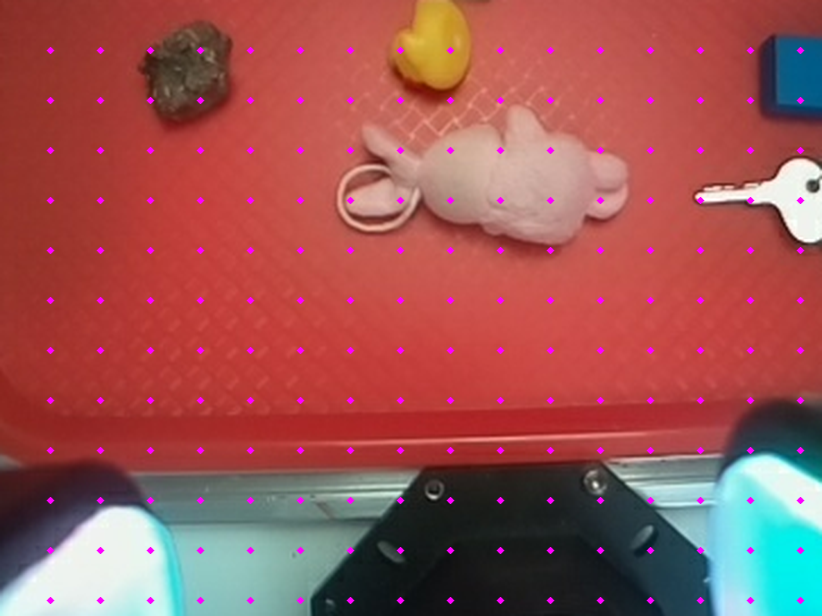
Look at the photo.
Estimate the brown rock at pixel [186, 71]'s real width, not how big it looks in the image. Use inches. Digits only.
1.4
